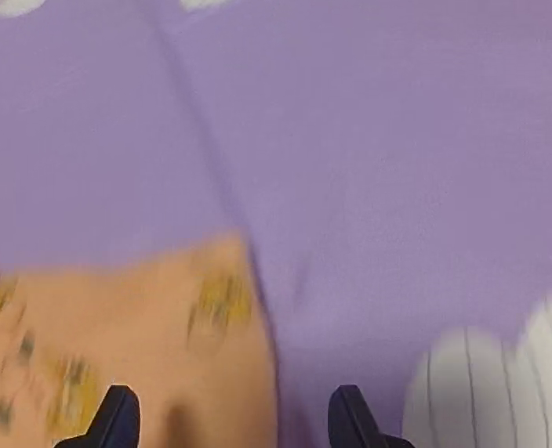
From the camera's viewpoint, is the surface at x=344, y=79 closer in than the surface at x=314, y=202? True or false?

false

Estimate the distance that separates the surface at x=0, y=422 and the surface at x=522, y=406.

Straight line: 18.4 cm.

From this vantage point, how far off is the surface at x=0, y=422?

It's about 14.9 cm away.

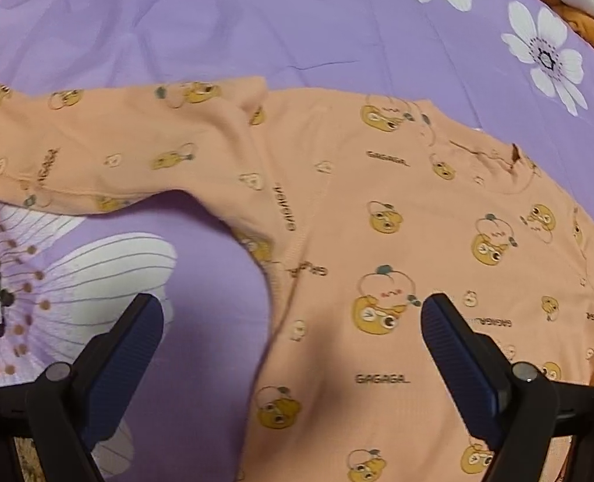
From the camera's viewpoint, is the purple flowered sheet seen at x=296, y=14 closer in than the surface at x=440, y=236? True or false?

false

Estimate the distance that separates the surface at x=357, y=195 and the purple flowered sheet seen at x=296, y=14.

Straight line: 21.7 cm.

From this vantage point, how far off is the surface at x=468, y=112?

It's about 32.3 cm away.

